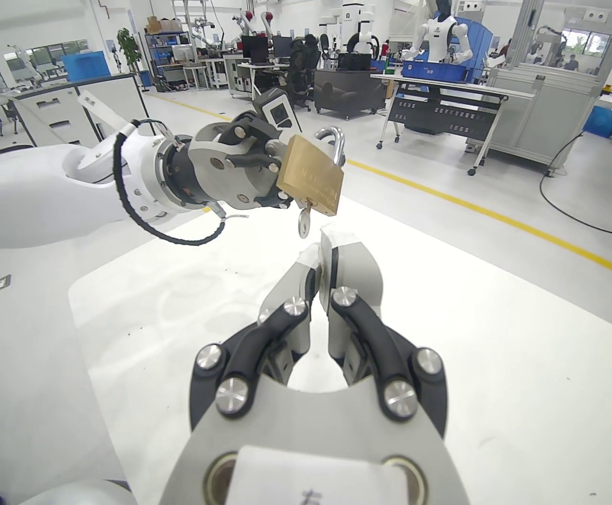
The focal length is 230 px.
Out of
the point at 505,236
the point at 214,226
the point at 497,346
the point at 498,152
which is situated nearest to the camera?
the point at 497,346

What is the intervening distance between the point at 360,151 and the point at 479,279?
2.668m

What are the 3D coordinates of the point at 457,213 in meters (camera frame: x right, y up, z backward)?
(1.155, 0.220, -1.743)

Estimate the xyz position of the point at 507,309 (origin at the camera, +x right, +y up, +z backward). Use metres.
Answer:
(0.324, -0.110, -0.355)

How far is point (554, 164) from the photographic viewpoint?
216.0 centimetres

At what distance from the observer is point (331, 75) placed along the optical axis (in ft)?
12.365

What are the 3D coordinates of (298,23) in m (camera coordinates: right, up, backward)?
(-0.248, 5.121, -5.068)

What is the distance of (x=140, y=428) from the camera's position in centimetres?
25.4

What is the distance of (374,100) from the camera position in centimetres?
408.4

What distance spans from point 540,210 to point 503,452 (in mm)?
2328

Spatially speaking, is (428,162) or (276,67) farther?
(276,67)

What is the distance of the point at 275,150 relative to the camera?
17.7cm

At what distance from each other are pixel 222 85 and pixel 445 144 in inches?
219.17

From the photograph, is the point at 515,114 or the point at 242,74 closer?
the point at 515,114

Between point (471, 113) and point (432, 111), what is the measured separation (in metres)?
0.379

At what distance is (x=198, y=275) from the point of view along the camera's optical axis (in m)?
0.429

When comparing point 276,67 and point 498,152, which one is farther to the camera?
point 276,67

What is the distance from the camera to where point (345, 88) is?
374.0cm

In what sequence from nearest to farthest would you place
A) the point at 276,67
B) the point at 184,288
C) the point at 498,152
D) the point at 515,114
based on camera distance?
the point at 184,288, the point at 515,114, the point at 498,152, the point at 276,67

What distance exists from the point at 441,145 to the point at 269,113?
3404 mm

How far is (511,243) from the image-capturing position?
57.47 inches

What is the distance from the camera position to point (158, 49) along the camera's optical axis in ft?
15.255

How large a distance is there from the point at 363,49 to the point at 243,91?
2.795 m
